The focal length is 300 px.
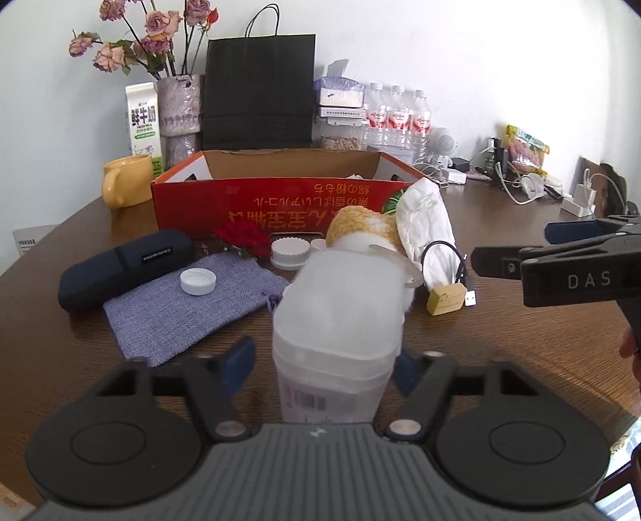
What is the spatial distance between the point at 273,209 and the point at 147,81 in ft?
2.214

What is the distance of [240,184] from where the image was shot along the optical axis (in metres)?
0.291

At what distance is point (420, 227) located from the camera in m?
0.244

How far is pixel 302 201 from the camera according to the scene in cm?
31.0

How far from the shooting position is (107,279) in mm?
201

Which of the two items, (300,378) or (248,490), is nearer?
(248,490)

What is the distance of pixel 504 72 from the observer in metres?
0.643

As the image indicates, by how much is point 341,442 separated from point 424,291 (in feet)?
0.715

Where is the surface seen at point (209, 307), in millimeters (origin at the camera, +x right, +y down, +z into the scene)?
(-80, 30, 208)

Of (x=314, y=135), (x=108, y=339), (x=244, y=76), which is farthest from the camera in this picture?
(x=314, y=135)

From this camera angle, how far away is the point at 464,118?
2.388ft

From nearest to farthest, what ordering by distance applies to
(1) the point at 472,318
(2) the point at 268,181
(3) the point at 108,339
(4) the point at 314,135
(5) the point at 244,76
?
(3) the point at 108,339
(1) the point at 472,318
(2) the point at 268,181
(5) the point at 244,76
(4) the point at 314,135

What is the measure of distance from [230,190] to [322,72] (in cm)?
56.0

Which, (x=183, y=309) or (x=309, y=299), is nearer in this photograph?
(x=309, y=299)

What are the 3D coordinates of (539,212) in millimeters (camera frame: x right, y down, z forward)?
(506, -127, 542)

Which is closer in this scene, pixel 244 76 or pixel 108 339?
pixel 108 339

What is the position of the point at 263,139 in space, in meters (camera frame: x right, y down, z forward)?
(-0.126, -0.290, 0.629)

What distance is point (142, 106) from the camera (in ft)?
1.656

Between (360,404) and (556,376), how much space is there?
7.00 inches

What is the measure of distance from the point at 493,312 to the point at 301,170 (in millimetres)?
396

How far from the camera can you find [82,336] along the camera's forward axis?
0.178 m

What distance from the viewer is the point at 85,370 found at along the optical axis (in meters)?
0.152

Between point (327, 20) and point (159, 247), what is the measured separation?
721mm
